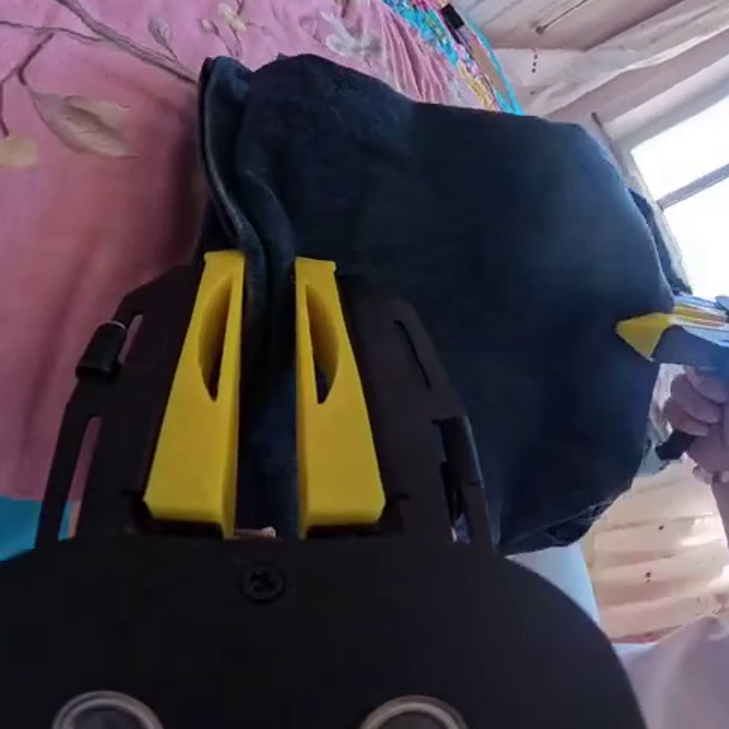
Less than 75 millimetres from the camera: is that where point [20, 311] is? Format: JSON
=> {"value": false}
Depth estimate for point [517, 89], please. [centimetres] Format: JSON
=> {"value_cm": 193.2}
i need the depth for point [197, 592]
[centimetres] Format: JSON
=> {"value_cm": 5.1}
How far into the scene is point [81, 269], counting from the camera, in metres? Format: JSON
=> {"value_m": 0.158}
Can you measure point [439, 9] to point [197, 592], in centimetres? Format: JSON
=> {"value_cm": 161.3}
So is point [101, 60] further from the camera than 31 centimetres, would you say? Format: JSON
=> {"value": false}
